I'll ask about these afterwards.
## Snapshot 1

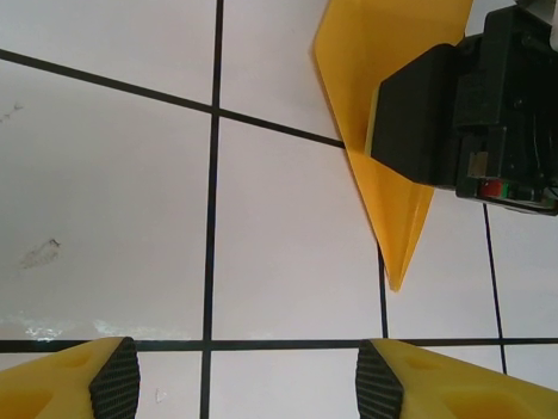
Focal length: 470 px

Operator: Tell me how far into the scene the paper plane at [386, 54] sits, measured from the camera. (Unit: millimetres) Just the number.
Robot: 261
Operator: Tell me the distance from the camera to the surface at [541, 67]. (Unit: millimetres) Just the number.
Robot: 167
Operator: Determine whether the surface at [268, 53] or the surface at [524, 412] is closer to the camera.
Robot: surface at [524, 412]
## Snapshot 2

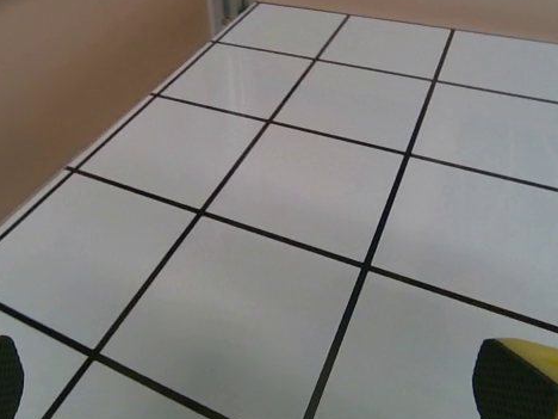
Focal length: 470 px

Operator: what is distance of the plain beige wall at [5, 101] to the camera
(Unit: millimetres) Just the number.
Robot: 297
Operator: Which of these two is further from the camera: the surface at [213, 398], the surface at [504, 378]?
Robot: surface at [213, 398]
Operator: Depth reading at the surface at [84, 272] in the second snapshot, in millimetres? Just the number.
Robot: 250
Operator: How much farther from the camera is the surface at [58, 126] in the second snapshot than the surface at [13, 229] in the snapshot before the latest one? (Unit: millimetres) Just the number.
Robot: 195
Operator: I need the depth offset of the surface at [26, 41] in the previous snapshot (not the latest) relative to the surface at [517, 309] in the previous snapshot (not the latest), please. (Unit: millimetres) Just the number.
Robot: -152
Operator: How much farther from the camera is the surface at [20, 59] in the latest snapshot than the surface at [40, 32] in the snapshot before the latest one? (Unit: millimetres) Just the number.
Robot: 133
